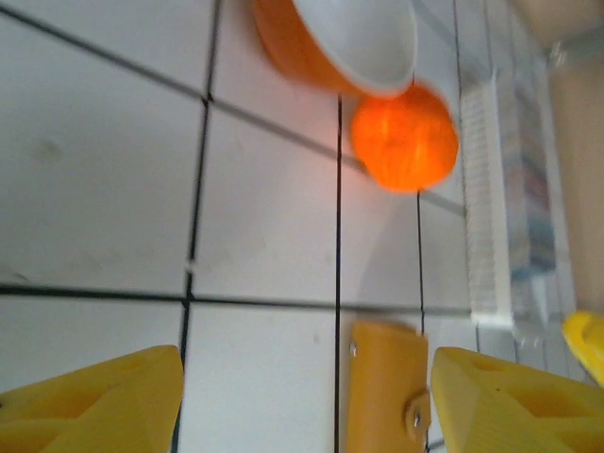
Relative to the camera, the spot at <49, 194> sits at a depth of 13.7 cm.
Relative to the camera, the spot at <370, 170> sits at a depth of 25.1 cm.
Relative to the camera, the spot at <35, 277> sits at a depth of 13.1 cm.
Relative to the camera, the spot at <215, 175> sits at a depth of 18.6 cm.
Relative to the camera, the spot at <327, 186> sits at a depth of 24.2 cm.
